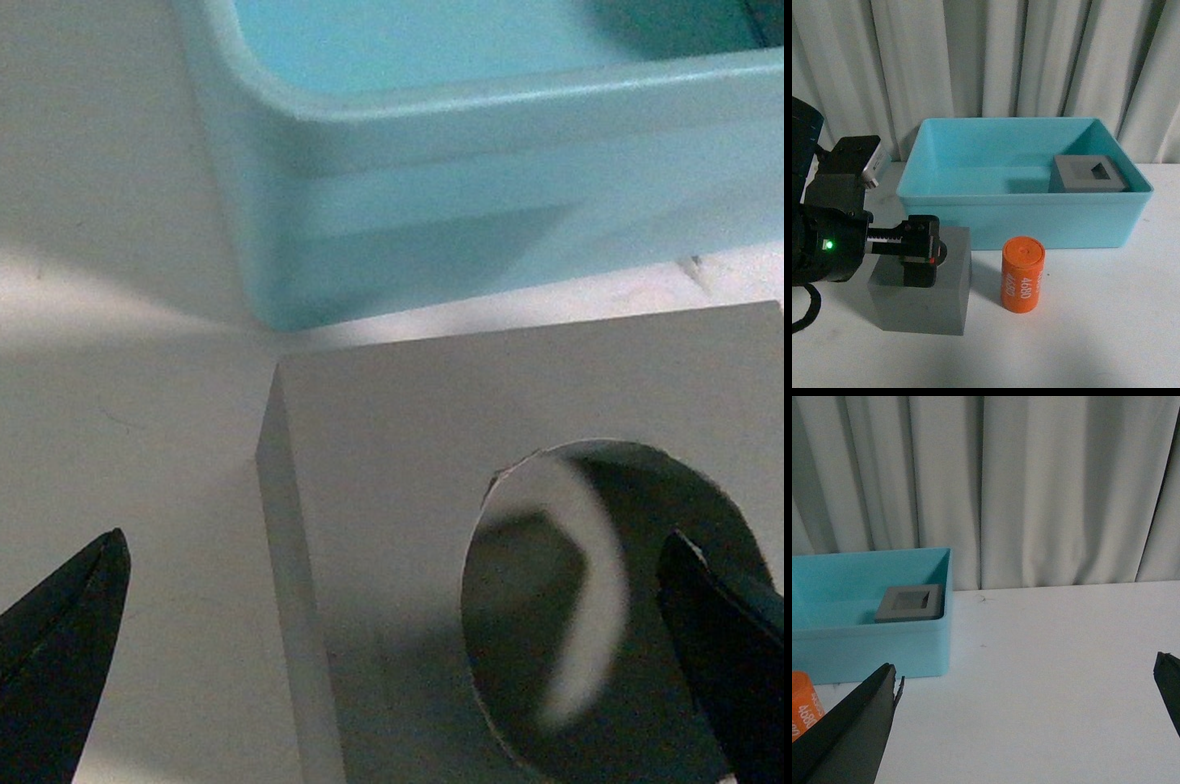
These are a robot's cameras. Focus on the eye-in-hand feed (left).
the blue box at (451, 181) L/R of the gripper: right
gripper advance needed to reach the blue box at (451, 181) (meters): 0.04
